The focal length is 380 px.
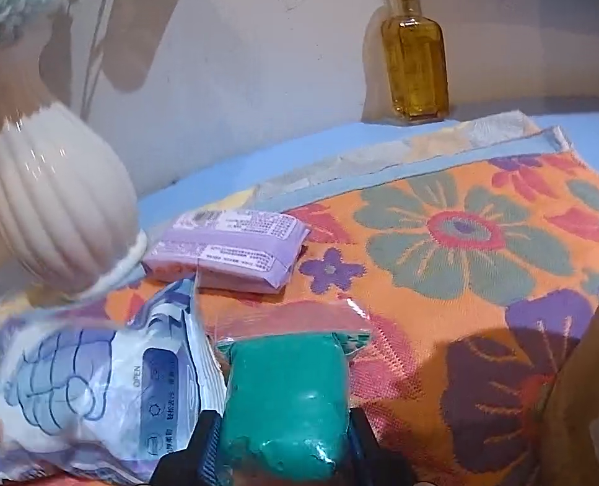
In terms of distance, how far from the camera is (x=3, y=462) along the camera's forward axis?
0.095 metres

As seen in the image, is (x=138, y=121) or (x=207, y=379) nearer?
(x=207, y=379)

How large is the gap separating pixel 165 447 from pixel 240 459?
2.5cm

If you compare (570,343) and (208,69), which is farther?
(208,69)

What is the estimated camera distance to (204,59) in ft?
0.915

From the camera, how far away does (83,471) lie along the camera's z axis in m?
0.102

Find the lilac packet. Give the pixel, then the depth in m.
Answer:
(230, 249), 0.172 m

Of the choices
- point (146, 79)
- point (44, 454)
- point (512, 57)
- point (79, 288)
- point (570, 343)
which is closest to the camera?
point (44, 454)

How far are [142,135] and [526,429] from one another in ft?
1.071

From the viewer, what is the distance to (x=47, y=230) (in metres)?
0.173

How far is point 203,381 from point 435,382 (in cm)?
7.9

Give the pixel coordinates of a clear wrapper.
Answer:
(287, 410)

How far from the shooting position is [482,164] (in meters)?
0.227

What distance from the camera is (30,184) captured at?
16.3 centimetres

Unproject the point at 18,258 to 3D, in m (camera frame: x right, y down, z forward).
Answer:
(-0.162, 0.001, 0.179)

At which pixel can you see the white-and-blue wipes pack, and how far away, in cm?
[88,397], 9.6 cm

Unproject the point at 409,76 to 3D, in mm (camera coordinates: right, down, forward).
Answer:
(94, -146, 298)

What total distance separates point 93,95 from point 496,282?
309 mm

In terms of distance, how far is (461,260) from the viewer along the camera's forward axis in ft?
0.543

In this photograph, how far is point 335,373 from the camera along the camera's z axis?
0.107 m
